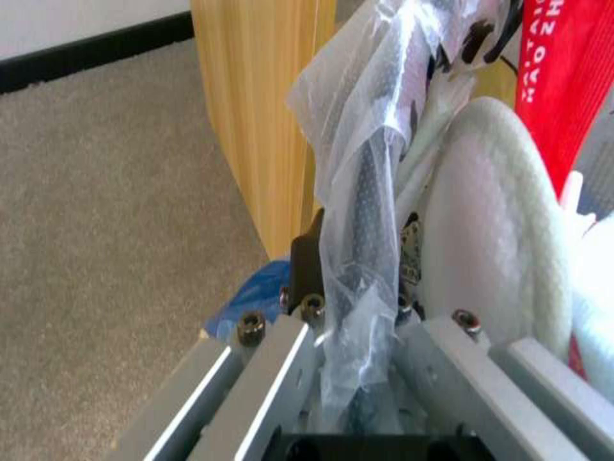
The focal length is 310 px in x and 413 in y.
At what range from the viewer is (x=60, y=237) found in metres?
0.535

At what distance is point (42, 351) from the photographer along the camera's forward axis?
0.451 metres

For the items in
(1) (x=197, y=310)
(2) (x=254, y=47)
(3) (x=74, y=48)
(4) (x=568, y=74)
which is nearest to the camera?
(4) (x=568, y=74)

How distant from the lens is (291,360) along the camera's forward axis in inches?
3.19

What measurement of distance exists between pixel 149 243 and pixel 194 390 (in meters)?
0.526

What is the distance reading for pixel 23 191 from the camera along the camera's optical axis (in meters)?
0.572

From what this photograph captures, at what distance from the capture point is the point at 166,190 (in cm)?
59.5

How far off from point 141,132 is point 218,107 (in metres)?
0.202

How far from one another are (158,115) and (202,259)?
1.025ft

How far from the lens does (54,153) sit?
2.031 feet

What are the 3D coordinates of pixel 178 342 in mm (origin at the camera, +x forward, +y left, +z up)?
(469, 191, -123)

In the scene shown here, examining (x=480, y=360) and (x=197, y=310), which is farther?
(x=197, y=310)

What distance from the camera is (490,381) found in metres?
0.071

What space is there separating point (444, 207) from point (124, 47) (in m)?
0.860

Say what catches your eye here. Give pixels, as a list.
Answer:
- white slipper (492, 223)

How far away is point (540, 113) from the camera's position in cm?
12.4

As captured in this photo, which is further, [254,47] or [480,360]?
[254,47]

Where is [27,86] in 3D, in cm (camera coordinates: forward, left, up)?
(69.9, 63.0, 24.8)
